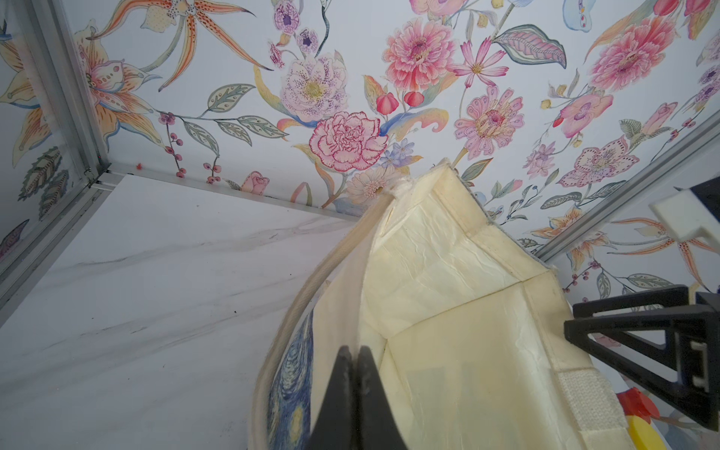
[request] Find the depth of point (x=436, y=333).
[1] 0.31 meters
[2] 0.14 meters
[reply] 1
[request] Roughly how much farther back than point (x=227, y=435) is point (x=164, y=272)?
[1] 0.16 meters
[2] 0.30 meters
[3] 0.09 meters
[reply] 3
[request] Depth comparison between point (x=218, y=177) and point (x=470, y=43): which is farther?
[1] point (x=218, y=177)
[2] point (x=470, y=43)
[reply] 1
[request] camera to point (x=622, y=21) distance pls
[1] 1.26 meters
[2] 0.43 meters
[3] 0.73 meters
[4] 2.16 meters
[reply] 2
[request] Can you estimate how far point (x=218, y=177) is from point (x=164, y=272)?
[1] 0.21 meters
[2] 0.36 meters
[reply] 1
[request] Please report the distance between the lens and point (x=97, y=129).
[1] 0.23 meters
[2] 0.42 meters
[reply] 2
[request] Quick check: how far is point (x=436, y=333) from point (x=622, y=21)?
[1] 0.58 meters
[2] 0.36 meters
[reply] 1
